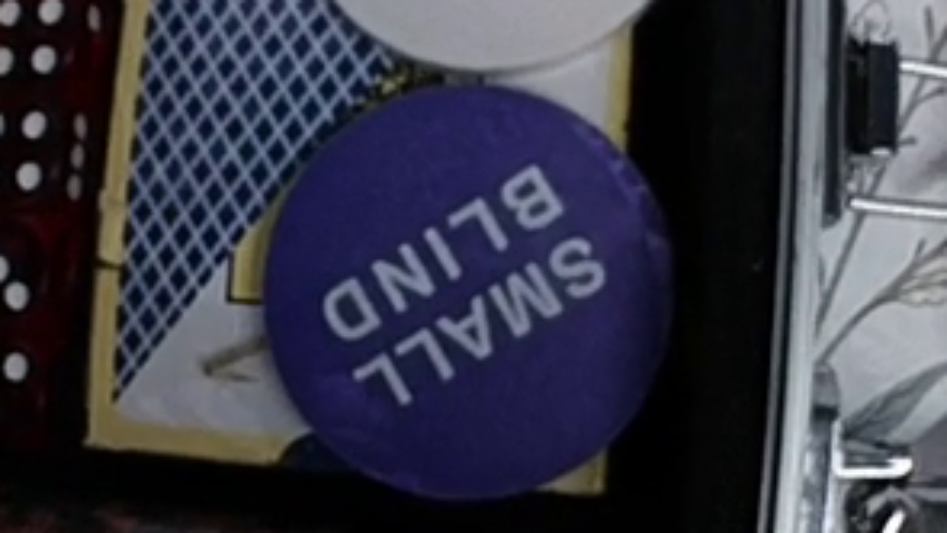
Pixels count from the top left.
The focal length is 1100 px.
[INFO] estimated width of the purple chip: 4.5 centimeters
[INFO] camera depth of the purple chip: 12.0 centimeters
